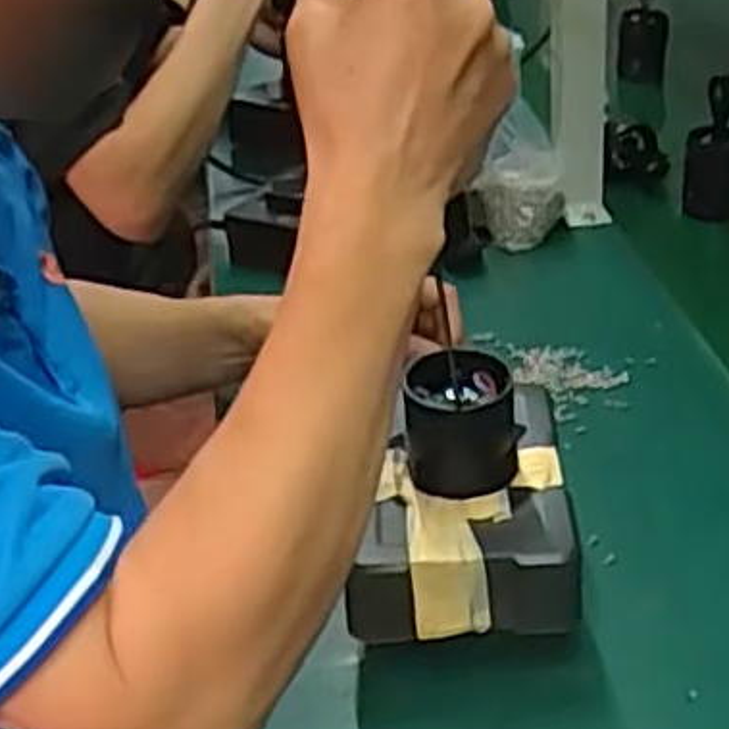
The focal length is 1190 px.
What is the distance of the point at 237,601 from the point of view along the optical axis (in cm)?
43.0

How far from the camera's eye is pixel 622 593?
630 mm

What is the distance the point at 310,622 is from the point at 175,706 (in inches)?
2.26

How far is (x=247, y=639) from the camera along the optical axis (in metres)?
0.434

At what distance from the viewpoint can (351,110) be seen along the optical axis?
1.458ft

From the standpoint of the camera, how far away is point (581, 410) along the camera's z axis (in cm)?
79.5

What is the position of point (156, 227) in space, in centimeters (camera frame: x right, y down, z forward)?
(-18.8, -12.4, 112.4)

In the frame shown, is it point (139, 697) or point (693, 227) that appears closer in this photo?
point (139, 697)

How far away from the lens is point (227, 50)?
1.098 m

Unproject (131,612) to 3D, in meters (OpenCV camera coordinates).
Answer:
(-0.084, 0.091, 0.438)

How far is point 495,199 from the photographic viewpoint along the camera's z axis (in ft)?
3.371

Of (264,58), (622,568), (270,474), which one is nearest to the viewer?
(270,474)

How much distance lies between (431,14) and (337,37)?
0.039 metres

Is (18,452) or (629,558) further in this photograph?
(629,558)

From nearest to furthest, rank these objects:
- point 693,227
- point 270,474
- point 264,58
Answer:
1. point 270,474
2. point 693,227
3. point 264,58

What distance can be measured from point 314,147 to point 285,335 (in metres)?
0.071

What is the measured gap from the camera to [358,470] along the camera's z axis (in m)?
0.447

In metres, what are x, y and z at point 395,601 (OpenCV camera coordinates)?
(0.015, 0.112, 0.562)

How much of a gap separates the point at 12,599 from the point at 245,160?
82.8 cm

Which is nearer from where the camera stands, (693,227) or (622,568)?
(622,568)

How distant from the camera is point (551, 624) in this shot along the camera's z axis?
0.573 m

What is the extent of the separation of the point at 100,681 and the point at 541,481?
0.254 m

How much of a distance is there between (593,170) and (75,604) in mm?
769
